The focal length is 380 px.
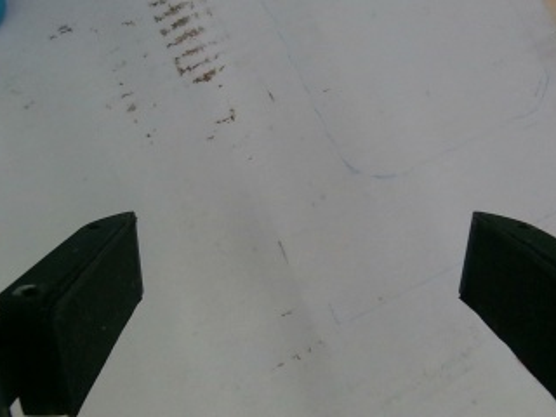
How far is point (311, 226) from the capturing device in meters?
0.252

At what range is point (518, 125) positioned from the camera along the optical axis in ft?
0.913

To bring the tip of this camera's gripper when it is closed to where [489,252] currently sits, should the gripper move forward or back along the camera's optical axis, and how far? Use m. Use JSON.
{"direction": "back", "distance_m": 0.026}

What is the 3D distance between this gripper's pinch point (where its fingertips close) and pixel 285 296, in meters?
0.140

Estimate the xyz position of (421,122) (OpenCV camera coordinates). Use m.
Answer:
(0.102, -0.061, 0.271)

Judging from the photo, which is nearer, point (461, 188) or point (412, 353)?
point (412, 353)

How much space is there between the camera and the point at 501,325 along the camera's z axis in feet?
0.277

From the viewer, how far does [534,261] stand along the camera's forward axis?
7.3 cm

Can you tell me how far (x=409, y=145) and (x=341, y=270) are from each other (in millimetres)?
100

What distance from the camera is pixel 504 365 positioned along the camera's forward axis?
0.824 ft

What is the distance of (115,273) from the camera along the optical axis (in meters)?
0.079

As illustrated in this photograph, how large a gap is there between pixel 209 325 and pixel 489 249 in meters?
0.187

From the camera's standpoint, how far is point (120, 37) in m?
0.258

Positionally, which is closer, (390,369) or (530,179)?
(390,369)

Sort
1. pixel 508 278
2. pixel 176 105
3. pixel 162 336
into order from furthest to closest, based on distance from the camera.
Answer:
pixel 176 105 > pixel 162 336 > pixel 508 278

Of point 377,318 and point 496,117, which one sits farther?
point 496,117

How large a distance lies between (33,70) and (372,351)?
293 millimetres

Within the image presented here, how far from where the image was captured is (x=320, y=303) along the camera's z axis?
0.245m

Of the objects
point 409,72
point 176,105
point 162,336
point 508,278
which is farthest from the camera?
point 409,72

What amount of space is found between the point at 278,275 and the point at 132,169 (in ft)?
0.388

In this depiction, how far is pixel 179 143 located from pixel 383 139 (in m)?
0.140

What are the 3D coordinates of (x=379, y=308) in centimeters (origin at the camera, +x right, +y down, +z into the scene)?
(6.6, 6.5, 24.8)

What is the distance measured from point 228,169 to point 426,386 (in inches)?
7.49

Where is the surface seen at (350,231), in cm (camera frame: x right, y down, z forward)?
(4.8, 1.6, 25.4)

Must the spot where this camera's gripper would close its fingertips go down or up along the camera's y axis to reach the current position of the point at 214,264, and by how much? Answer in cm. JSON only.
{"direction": "down", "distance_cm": 3.0}

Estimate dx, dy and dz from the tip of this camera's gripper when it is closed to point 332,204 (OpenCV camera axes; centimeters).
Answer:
(3.2, -0.9, 14.3)

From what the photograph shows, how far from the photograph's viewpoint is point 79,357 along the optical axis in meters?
0.066
